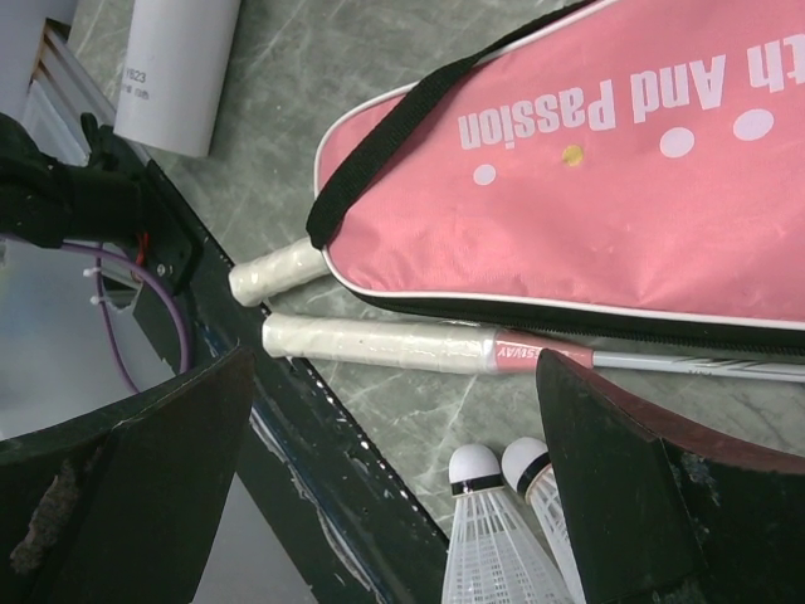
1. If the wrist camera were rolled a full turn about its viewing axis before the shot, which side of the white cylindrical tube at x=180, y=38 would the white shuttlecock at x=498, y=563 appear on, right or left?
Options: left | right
right
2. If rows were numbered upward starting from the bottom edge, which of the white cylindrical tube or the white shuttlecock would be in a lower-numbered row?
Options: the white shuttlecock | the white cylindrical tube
the white shuttlecock
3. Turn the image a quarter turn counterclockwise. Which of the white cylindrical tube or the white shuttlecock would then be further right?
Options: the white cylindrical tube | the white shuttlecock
the white shuttlecock
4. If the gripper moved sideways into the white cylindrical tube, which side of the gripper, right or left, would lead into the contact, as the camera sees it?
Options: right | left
left
